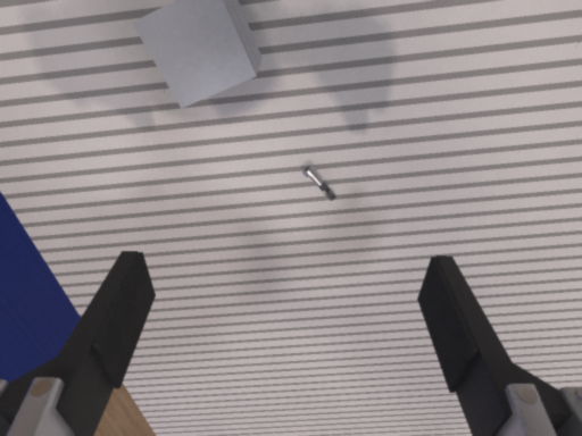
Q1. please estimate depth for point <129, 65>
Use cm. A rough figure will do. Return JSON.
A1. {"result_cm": 19}

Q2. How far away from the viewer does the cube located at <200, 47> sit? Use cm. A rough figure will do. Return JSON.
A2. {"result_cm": 15}

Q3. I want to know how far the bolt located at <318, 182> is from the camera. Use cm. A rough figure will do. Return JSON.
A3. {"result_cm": 22}

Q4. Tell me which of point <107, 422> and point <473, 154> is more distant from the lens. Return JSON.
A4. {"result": "point <107, 422>"}

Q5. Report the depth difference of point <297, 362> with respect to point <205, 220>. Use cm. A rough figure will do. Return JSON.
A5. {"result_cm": 9}

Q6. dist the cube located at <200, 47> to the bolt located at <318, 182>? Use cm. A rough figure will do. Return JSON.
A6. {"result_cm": 10}

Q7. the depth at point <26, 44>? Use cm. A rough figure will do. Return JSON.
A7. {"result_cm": 19}

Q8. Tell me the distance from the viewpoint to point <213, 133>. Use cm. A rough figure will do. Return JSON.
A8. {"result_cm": 21}

